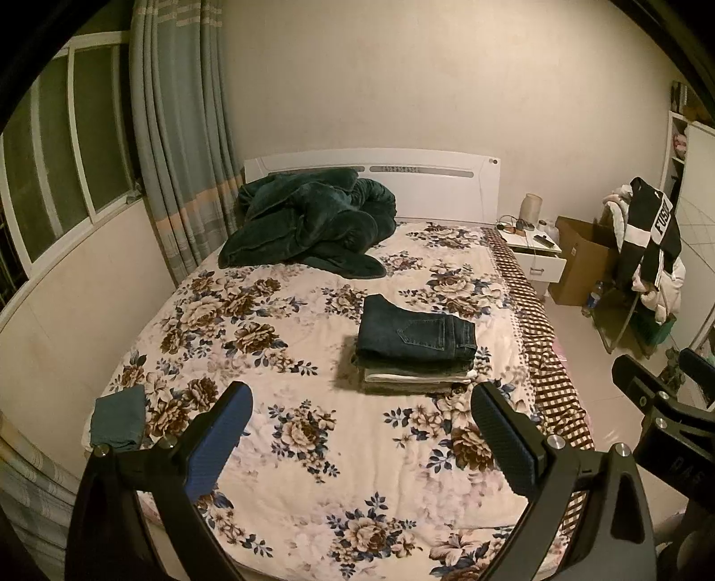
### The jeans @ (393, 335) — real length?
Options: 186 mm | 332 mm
332 mm

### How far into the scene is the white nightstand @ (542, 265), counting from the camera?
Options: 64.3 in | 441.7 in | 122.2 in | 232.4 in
64.3 in

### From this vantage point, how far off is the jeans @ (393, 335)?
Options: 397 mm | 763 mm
763 mm

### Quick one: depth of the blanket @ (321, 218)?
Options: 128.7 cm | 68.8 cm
128.7 cm

